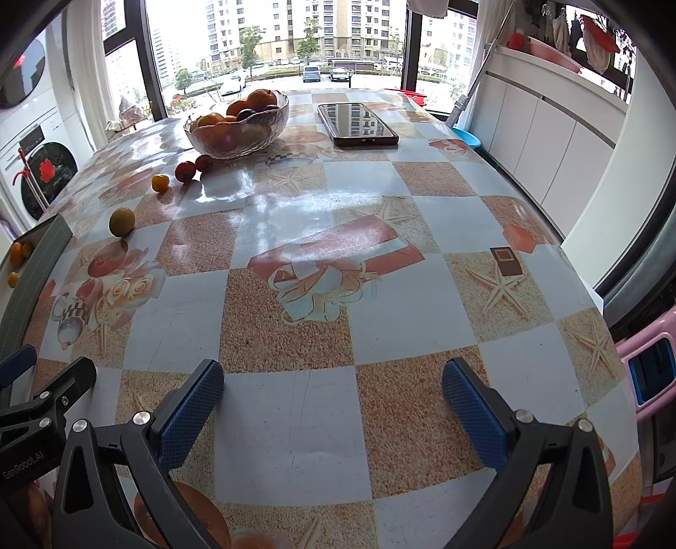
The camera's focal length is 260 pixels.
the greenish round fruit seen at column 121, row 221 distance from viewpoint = 165 millimeters.
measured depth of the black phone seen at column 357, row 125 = 269 millimeters.
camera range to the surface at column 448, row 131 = 285 millimeters.
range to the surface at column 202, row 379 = 91 millimeters.
